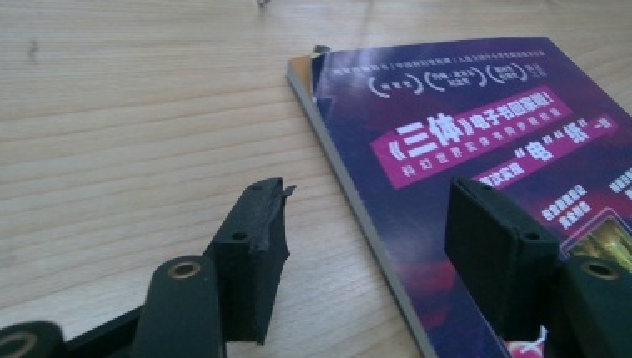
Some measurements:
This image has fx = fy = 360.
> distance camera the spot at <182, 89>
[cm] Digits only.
16.8
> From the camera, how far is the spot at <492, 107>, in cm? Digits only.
18.4
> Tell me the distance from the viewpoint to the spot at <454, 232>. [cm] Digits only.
9.2
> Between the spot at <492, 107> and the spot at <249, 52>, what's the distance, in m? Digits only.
0.129
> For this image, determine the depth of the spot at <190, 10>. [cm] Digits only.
20.1
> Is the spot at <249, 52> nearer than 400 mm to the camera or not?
Yep.
